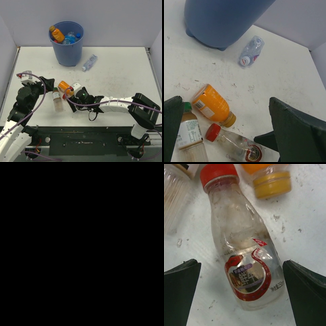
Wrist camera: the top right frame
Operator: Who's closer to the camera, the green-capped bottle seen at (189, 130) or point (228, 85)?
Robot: The green-capped bottle seen at (189, 130).
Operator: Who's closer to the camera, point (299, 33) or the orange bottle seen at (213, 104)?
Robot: The orange bottle seen at (213, 104).
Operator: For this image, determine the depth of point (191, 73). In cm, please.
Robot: 40.3 cm.
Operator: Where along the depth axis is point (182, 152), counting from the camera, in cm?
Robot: 27.8 cm.
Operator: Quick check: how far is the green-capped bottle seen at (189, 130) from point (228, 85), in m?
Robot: 0.204 m.
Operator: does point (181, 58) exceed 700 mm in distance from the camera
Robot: No.
